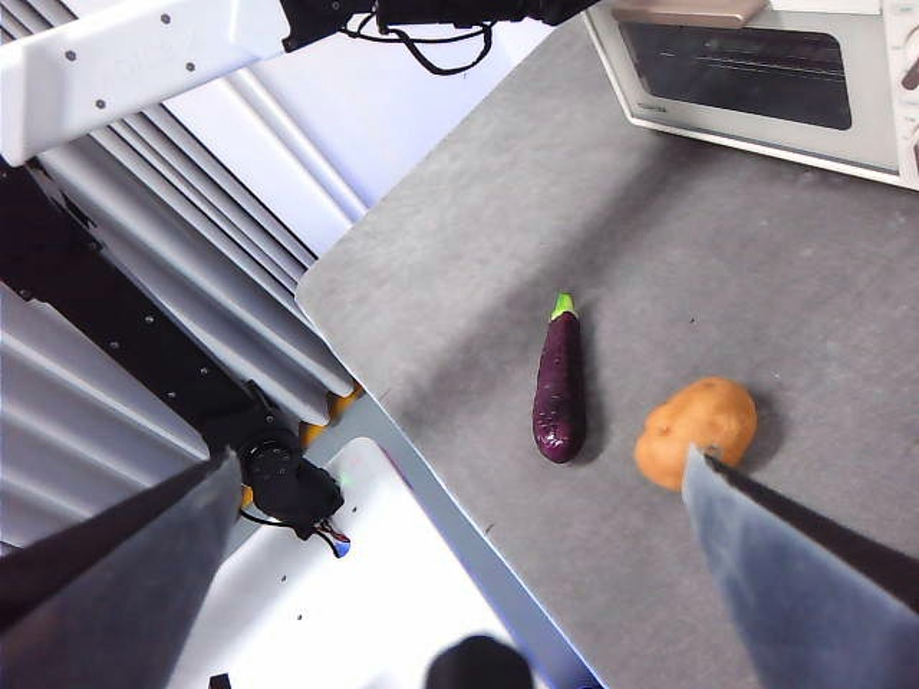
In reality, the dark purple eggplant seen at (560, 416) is 3.9 cm wide.
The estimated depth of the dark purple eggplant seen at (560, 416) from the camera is 52.7 cm.
